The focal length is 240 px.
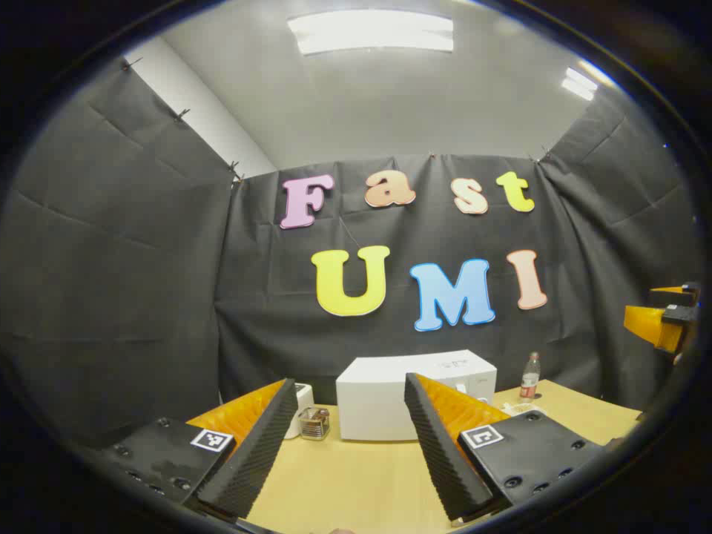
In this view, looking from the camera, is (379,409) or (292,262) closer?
(379,409)

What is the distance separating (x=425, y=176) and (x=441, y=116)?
1596 mm

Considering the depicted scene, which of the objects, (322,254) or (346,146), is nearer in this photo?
(322,254)

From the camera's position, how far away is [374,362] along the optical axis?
772 mm

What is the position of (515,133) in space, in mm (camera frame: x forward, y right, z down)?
(1823, 1829, -1740)

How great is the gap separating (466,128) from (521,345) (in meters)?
2.495

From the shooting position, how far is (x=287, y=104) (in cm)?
190.9

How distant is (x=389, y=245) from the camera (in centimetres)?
107.2

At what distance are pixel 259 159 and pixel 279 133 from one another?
0.446 m

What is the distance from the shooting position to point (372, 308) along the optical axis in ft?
3.228

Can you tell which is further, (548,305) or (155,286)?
(548,305)

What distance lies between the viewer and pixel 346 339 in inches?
37.74

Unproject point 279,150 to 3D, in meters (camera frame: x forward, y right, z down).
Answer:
(2.657, -0.978, -1.736)

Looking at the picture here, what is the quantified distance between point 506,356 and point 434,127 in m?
2.563

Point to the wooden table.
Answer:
(352,482)

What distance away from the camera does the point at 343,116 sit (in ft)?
7.027

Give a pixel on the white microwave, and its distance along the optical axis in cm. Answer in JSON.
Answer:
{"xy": [382, 400], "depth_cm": 55.1}

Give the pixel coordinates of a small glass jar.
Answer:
[314,423]

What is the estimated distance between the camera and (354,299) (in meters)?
1.006

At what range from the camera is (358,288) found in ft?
3.362
